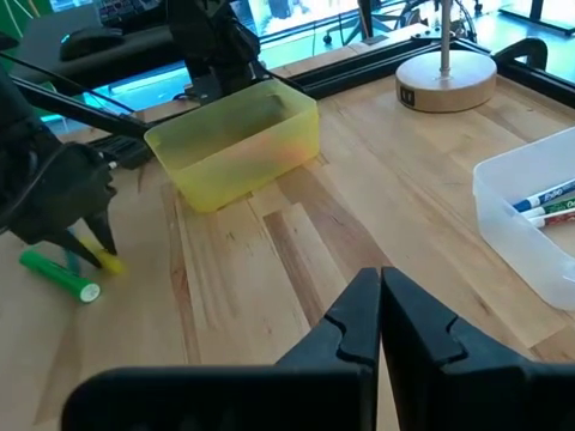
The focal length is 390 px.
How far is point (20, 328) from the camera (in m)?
0.354
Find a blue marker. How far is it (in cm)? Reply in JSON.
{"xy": [573, 184], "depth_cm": 36.7}
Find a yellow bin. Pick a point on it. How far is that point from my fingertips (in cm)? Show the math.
Where the fingertips would meet: at (383, 281), depth ≈ 10.9 cm
Yellow bin: at (216, 171), depth ≈ 41.3 cm
Forward = object depth - fingertip depth = 41.3 - 10.9 = 30.4 cm
Right of the fingertips ≈ -15.0 cm
Down from the fingertips ≈ -6.5 cm
Straight-line distance = sqrt(forward^2 + right^2 + down^2) = sqrt(30.4^2 + (-15.0)^2 + (-6.5)^2) = 34.5 cm
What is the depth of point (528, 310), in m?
0.293
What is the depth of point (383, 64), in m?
0.643
